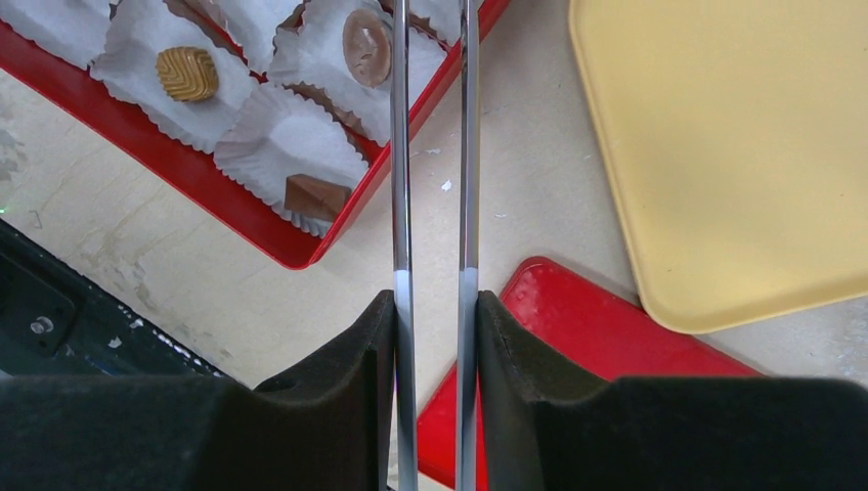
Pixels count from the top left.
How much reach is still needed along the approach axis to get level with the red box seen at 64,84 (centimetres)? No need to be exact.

13 centimetres

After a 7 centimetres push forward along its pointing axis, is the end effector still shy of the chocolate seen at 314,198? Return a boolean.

true

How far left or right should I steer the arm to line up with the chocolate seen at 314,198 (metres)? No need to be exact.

0.07 metres to the left

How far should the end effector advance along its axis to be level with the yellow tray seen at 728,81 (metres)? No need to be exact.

0.13 metres

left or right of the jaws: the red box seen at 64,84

left

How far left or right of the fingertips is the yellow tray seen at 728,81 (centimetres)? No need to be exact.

15 centimetres to the right

